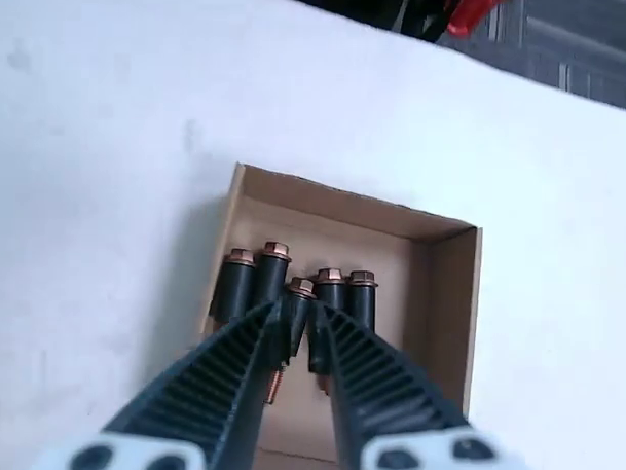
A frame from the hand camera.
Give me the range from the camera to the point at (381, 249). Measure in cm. Approx. 30.7 centimeters.
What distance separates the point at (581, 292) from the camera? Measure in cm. Approx. 33.8 centimeters.
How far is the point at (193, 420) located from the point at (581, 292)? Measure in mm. Approx. 334 millimeters.
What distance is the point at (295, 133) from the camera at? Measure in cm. Approx. 31.5 centimeters.
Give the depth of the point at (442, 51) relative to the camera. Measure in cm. Approx. 35.3 centimeters.
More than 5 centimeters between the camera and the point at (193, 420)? Yes.
